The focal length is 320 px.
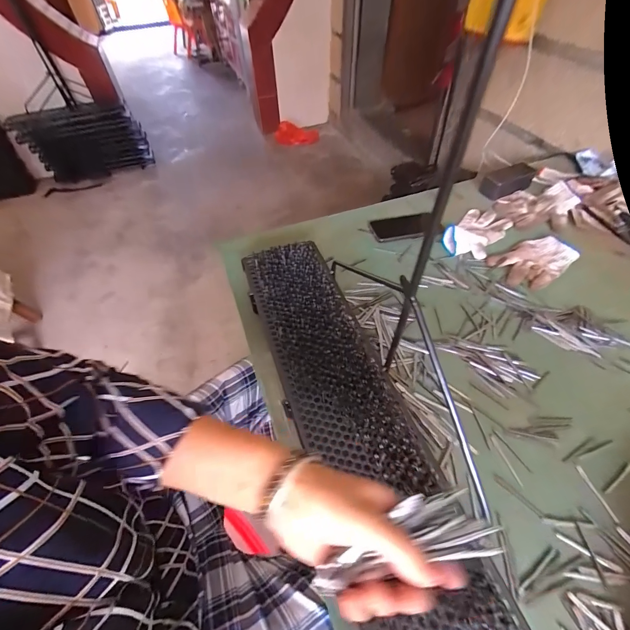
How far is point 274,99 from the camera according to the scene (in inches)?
92.39

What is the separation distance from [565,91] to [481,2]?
0.457 m

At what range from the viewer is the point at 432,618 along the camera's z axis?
295 millimetres

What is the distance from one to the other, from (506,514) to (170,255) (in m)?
1.821

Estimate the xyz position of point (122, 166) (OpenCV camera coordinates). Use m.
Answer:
(-1.326, -1.026, 2.184)

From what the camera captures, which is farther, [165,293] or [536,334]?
[165,293]

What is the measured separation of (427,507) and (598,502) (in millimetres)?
343

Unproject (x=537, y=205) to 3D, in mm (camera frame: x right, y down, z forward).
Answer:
(544, -269, 775)

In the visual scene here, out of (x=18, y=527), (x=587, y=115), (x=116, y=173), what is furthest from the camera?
(x=116, y=173)

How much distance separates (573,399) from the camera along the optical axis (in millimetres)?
489

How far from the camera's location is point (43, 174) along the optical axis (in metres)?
2.121

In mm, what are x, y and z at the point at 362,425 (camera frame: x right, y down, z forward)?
(59, 137, 395)

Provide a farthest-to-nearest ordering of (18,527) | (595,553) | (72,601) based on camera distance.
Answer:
1. (595,553)
2. (72,601)
3. (18,527)

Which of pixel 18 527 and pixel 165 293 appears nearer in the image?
pixel 18 527

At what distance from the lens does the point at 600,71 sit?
1115mm

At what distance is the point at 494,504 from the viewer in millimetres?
396

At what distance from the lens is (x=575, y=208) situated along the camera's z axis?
0.763 meters

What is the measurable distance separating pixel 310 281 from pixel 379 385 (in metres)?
0.214

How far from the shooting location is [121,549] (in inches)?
9.48

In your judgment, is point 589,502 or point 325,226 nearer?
point 589,502

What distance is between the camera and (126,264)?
1.843 m

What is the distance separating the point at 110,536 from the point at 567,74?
1714 mm

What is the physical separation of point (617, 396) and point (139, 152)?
105.45 inches
